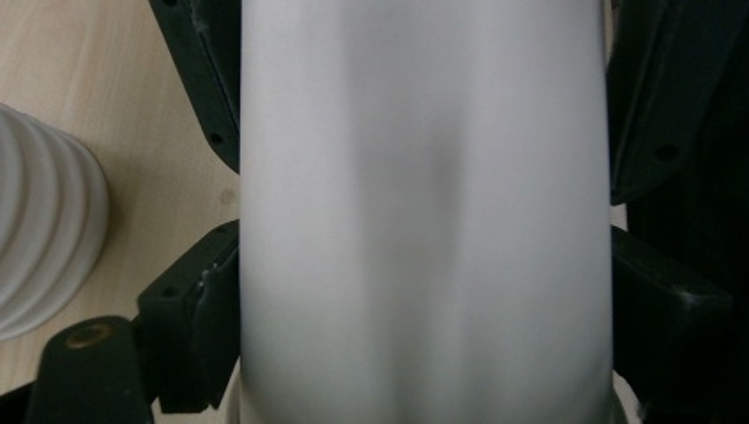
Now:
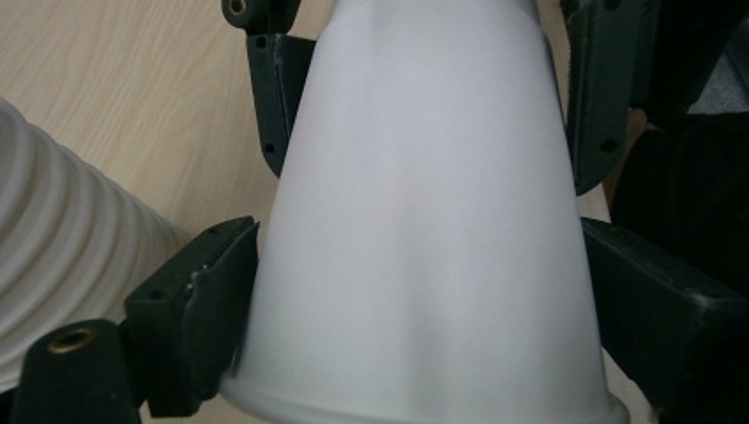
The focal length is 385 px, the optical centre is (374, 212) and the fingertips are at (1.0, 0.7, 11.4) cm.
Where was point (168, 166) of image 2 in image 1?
[53, 51]
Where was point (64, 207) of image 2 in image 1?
out of view
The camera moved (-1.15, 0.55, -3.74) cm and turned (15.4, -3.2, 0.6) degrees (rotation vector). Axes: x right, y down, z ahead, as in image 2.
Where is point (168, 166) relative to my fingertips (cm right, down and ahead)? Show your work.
Same point in image 1: (53, 51)
Lens distortion: small
With the camera's turn undone = (53, 51) rotated by (-15.4, 3.2, -0.6) degrees = (107, 170)
Parallax in x = 107 - 168 = -61 px
Pixels from centre = 107 - 374 = -267 px
Depth = (focal length * move right - pixels from centre * move ahead) / parallax = (385 * (-1.15) - (-267) * (-3.74)) / (-61) = (-442.75 - 998.58) / (-61) = -1441.33 / (-61) = 23.6 cm
Right of the camera = (x - centre x) * depth / focal length = (168 - 374) * 23.6 / 385 = -12.6 cm
Down from the camera = (y - centre y) * depth / focal length = (166 - 212) * 23.6 / 385 = -2.8 cm
From the fingertips = (right, down, depth) - fingertips = (-12.6, -2.8, 23.6) - (1.0, 0.7, 11.4) = (-13.6, -3.5, 12.2) cm
If I closed now, would that point be between the fingertips? no
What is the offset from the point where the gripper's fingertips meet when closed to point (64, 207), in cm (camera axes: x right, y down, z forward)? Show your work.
Same point in image 1: out of view, so can't triangulate
Estimated depth: about 12.3 cm
Right of the camera = (x - centre x) * depth / focal length = (64 - 374) * 12.3 / 385 = -9.9 cm
Down from the camera = (y - centre y) * depth / focal length = (207 - 212) * 12.3 / 385 = -0.2 cm
From the fingertips = (right, down, depth) - fingertips = (-9.9, -0.2, 12.3) - (1.0, 0.7, 11.4) = (-10.9, -0.9, 0.9) cm
If I closed now, would that point be between the fingertips? no
